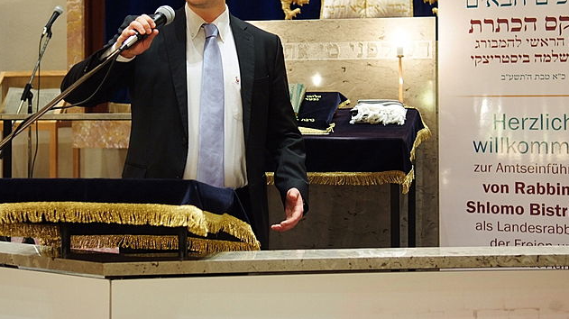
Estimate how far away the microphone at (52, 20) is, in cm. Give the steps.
Opposite edges: (60, 6), (45, 35)
True size parallel to the image plane ≈ 18.5 cm
Size in pixels = √((60 - 45)² + (35 - 6)²) = 33 px
Focal length ≈ 940 px
Distance = focal length · true size / size in pixels = 940 · 18.5 / 33 = 527.0 cm
